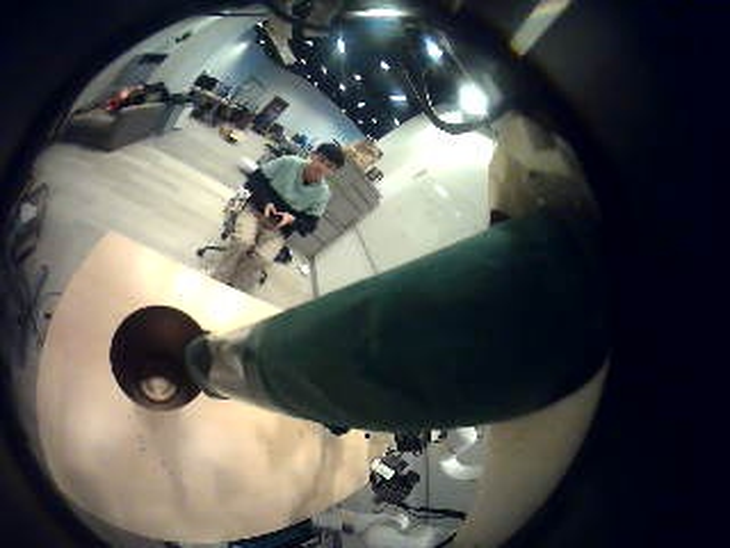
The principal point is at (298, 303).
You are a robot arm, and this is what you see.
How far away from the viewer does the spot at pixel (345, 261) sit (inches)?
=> 79.8in.
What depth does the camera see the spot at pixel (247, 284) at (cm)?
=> 153.1cm.
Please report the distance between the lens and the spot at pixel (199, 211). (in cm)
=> 146.6cm.
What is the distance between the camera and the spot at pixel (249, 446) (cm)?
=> 35.0cm.
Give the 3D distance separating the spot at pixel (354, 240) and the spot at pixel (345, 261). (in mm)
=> 310mm.
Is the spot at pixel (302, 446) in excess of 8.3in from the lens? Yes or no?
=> Yes.
